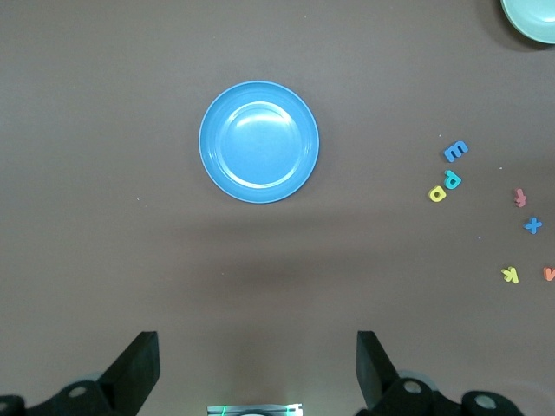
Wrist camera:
- The blue plate at x=258, y=143 less wide than 300 mm?
a. Yes
b. No
- a. Yes
- Let me know the depth of the blue plate at x=258, y=143.
a. 565 mm
b. 262 mm
- a. 565 mm
